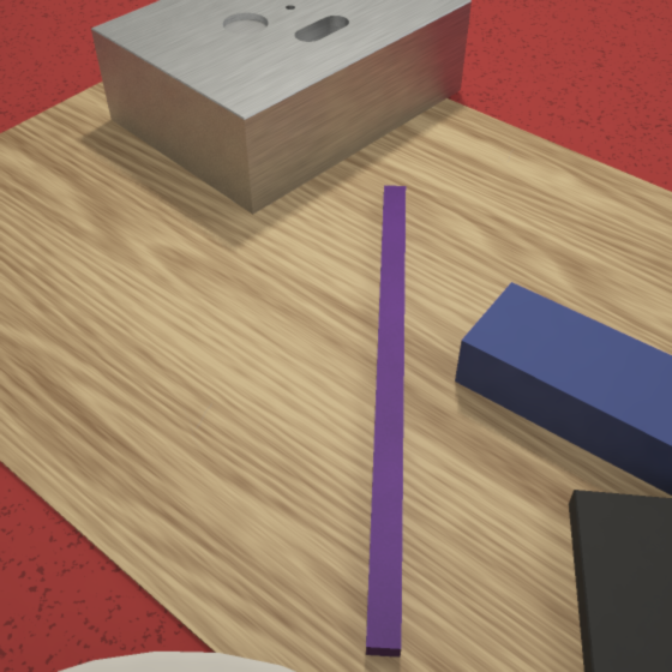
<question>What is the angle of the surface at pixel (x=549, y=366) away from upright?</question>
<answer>90 deg</answer>
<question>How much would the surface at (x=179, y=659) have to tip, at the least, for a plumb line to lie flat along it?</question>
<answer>87 deg</answer>
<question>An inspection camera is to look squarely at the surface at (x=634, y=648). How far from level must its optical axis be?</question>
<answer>90 deg</answer>
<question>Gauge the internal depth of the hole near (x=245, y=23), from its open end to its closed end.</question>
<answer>3 millimeters</answer>
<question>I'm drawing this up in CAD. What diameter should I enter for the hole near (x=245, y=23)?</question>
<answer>21 millimeters</answer>
